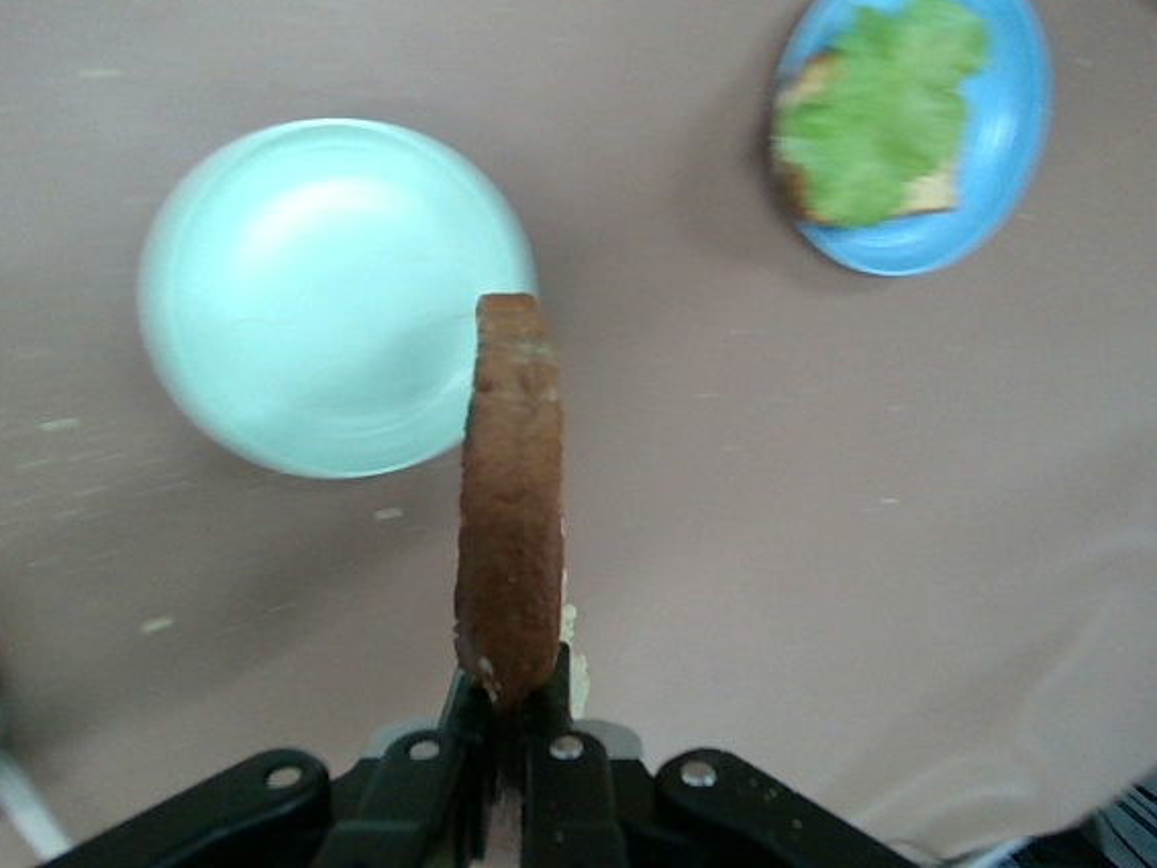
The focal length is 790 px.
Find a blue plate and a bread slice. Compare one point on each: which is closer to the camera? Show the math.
Blue plate: pixel (323, 256), depth ~ 44.5 cm
Bread slice: pixel (509, 536), depth ~ 13.6 cm
Comparison: 13.6 < 44.5
Closer: bread slice
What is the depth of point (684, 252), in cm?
50.5
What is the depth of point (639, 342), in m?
0.514
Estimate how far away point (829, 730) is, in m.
0.653
